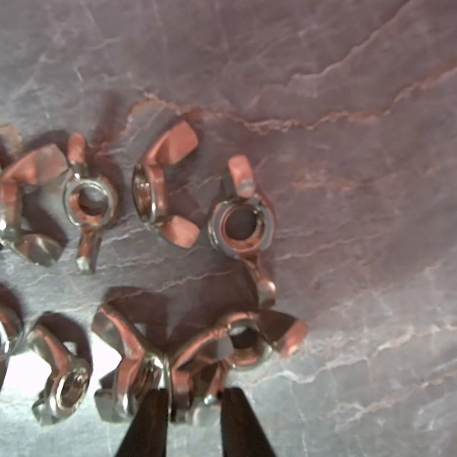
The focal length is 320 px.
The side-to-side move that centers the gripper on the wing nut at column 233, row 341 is 1.4cm right.
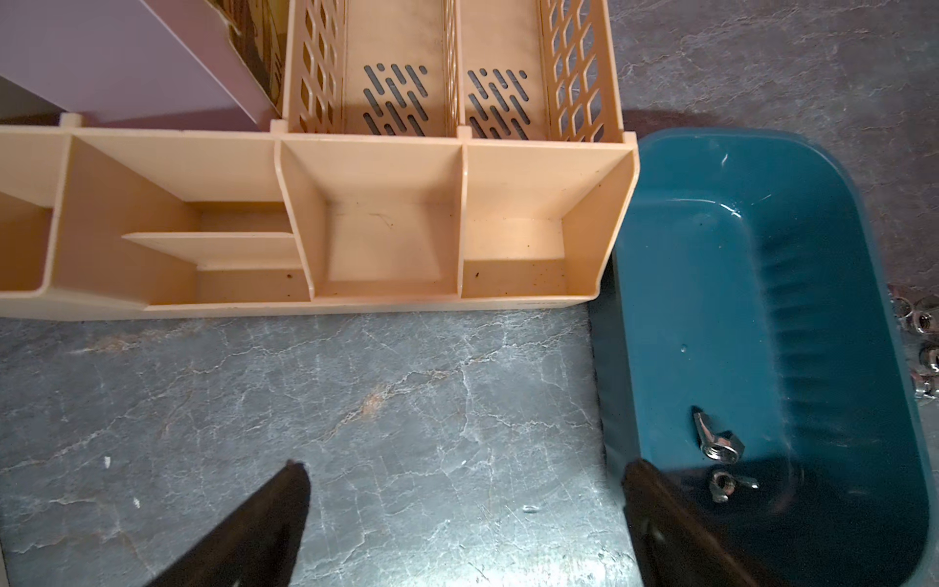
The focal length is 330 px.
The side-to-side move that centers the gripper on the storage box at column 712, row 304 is 18.9cm right.
